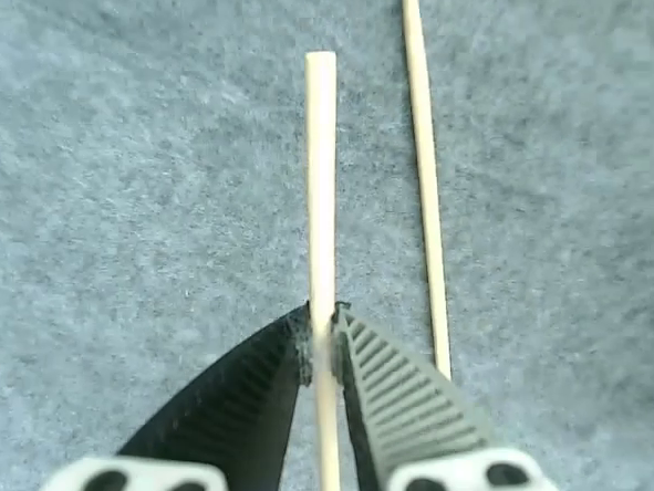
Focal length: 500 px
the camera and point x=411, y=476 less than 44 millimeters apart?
No
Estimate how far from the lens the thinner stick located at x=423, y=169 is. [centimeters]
16.1 centimeters
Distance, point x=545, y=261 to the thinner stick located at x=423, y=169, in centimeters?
5.7 centimeters
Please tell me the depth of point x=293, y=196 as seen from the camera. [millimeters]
169 millimeters
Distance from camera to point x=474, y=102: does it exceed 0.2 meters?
No
